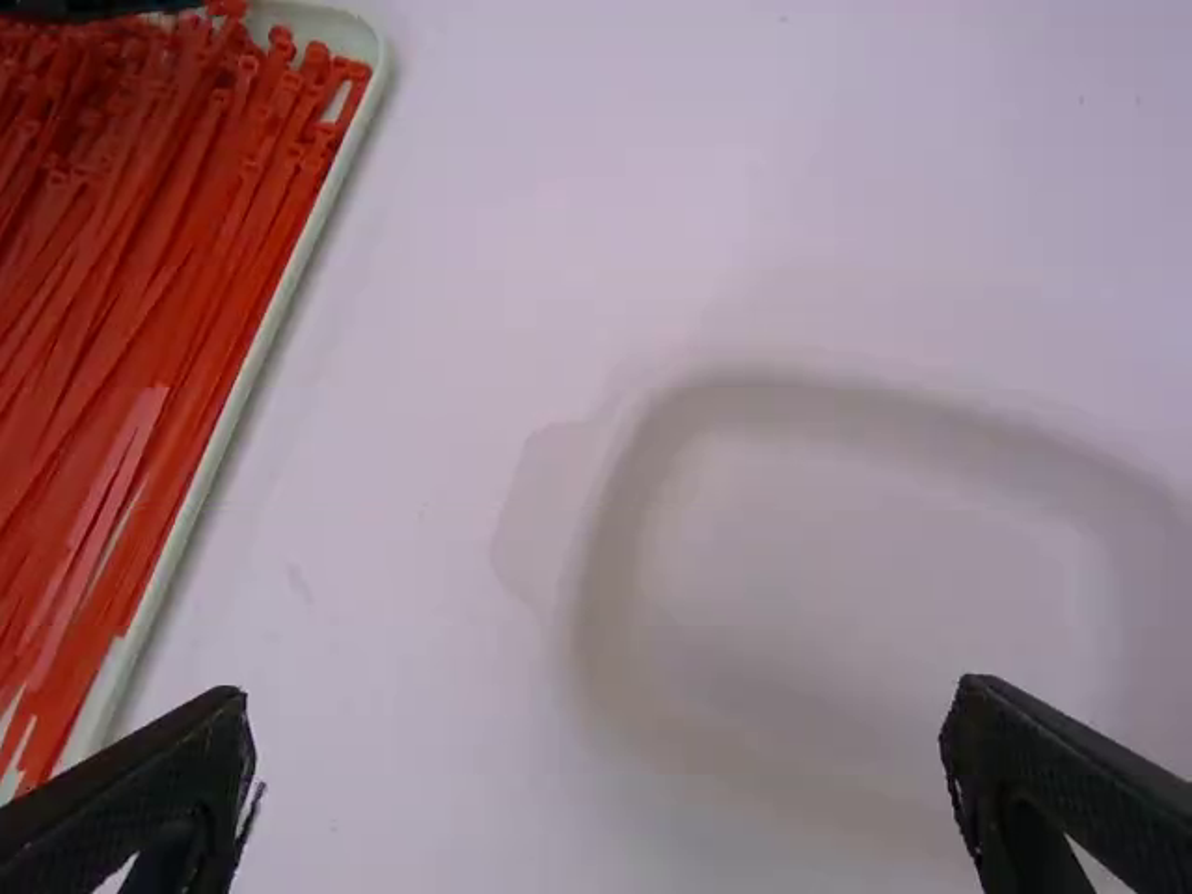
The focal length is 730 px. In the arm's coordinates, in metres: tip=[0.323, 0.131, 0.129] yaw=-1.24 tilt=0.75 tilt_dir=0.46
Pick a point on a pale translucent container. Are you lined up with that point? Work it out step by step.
Pale translucent container: at (839, 578)
Where the gripper would land, going straight down: (664, 694)
Error right in the picture: about 0.062 m
Error up in the picture: about 0.038 m
Picture right, in the arm's axes = (cos(yaw), sin(yaw)) = (cos(-1.24), sin(-1.24)) = (0.325, -0.946)
Picture up, in the arm's axes = (-sin(yaw), cos(yaw)) = (0.946, 0.325)
Move = error right * picture right + error up * picture up = 0.062 * (0.325, -0.946) + 0.038 * (0.946, 0.325) = (0.056, -0.046) m
Target = tip + move = (0.323, 0.131) + (0.056, -0.046) = (0.379, 0.085) m
Length of the move = sqrt(0.056^2 + (-0.046)^2) = 0.072 m
Lined up (within 0.02 m)? 0.072 >= 0.02, so no
